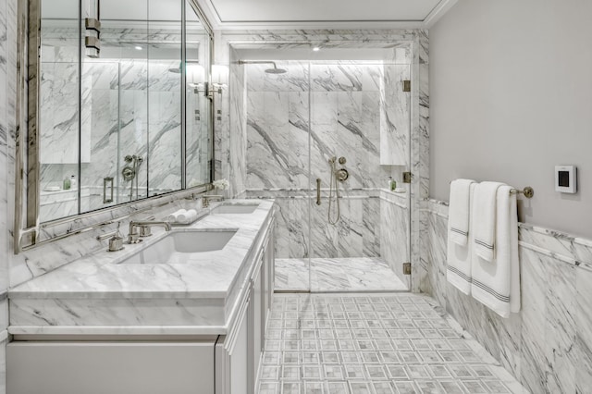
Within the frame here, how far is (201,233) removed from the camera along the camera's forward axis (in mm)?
1793

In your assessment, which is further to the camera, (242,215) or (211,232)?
(242,215)

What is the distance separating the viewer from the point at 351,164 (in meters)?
4.24

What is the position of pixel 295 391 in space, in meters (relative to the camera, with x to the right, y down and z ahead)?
(0.00, 1.02, 1.93)

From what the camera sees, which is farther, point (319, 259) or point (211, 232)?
point (319, 259)

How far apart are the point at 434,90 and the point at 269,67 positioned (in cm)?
177

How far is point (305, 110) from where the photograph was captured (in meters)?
4.25

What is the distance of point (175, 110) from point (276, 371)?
1.68 meters

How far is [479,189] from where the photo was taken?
7.18 ft

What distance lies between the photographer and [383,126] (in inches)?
158

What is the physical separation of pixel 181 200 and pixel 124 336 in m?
1.60

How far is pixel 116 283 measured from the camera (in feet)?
3.22

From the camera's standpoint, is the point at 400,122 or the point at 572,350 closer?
the point at 572,350

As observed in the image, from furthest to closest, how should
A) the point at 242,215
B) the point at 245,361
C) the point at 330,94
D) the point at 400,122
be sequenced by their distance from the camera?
the point at 330,94
the point at 400,122
the point at 242,215
the point at 245,361

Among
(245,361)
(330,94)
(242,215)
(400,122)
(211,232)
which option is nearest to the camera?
(245,361)

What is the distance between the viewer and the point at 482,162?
94.9 inches

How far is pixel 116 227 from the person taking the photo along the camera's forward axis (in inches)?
61.1

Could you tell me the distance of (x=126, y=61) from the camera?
5.35 feet

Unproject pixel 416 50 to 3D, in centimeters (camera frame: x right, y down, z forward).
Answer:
(110, -134, 335)

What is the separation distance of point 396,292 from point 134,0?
3.07 metres

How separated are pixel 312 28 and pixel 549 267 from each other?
8.93 feet

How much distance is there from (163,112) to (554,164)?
2.03 m

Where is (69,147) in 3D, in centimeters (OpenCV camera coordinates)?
(-75, -16, 122)
